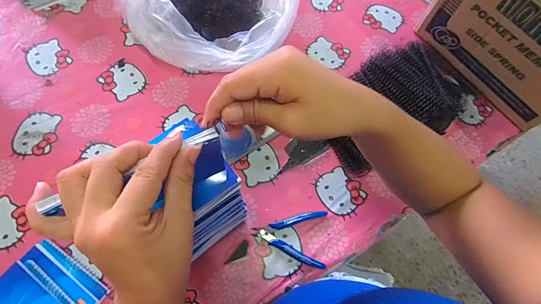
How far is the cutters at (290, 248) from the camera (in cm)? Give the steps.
Endpoints: (255, 229), (326, 267)
Real size: about 12.8 cm
Size in the image = sqrt((326 - 255)^2 + (267 - 229)^2) = 81 px
Focal length: about 320 px
Depth = focal length * real size / size in the image = 320 * 12.8 / 81 = 50.6 cm
